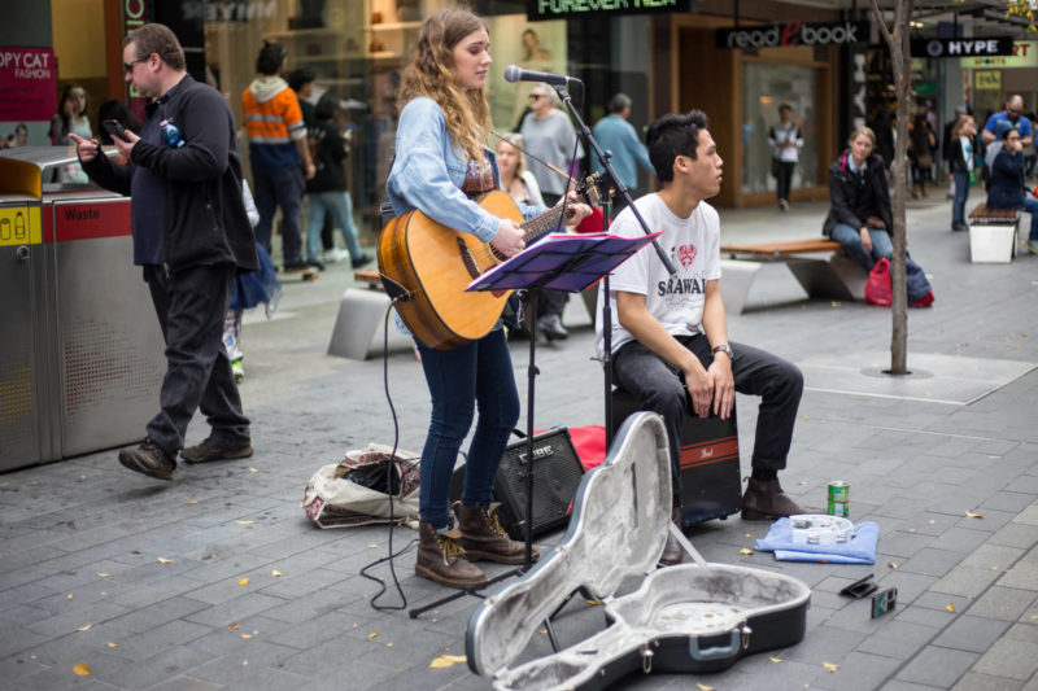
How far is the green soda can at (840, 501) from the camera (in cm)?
535.5
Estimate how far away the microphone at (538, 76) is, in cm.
430.9
